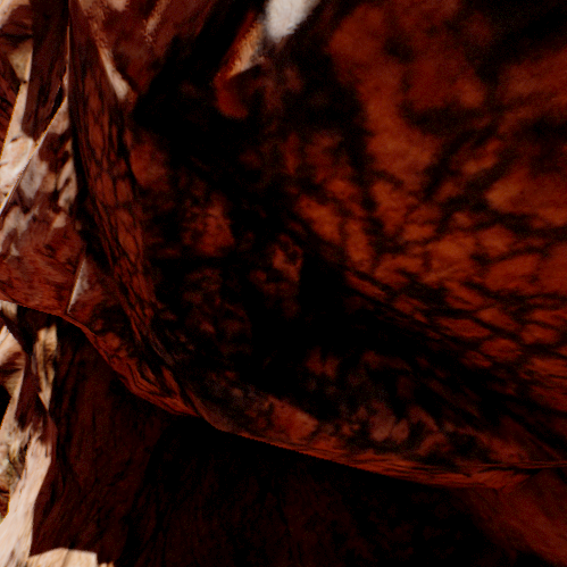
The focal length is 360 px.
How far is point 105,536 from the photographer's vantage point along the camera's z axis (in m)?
9.03

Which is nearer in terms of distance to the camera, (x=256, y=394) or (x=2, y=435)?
(x=256, y=394)

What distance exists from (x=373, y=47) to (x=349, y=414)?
12.9 feet

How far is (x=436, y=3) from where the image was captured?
1.88m

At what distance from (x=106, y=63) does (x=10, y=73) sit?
14.6 meters

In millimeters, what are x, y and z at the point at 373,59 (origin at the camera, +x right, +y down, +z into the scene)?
(522, -1314, 2184)

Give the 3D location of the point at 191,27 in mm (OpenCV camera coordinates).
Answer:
(-718, -1975, 2813)

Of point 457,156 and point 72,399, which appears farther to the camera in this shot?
point 72,399

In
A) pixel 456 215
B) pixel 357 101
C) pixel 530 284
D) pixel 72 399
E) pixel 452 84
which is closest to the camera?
pixel 452 84

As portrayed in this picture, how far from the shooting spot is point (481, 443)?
447 cm

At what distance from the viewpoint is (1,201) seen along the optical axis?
12.8 meters

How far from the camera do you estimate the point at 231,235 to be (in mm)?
3922

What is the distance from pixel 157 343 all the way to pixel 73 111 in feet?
12.2

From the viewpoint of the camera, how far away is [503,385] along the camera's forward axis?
429cm

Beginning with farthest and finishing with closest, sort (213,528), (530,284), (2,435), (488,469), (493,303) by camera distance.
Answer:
(2,435), (213,528), (488,469), (493,303), (530,284)

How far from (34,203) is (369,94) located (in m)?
6.65

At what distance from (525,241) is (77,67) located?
492cm

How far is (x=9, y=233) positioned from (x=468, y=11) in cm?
821

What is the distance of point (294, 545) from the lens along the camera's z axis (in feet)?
23.8

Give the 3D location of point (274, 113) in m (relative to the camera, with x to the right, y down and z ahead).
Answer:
(-0.07, -1.25, 2.68)

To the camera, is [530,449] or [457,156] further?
[530,449]

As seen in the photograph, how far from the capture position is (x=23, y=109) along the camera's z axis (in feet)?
42.9

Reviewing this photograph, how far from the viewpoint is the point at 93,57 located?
11.6ft
